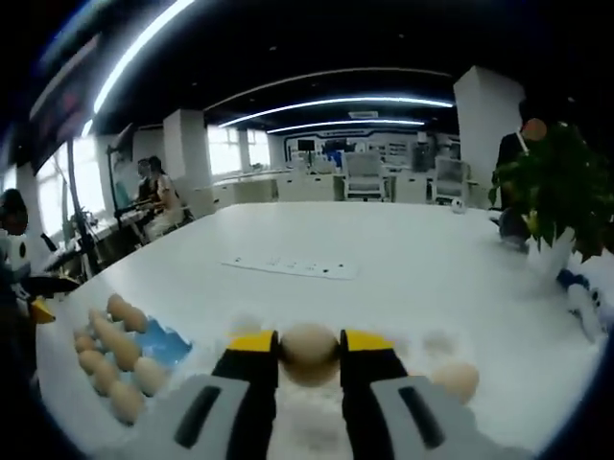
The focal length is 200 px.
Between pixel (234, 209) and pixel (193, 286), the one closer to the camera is pixel (193, 286).
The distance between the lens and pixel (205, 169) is 392 centimetres.
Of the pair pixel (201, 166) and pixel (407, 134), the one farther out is pixel (407, 134).
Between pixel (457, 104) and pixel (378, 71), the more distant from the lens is pixel (378, 71).
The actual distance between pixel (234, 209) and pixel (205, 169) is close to 380 centimetres.
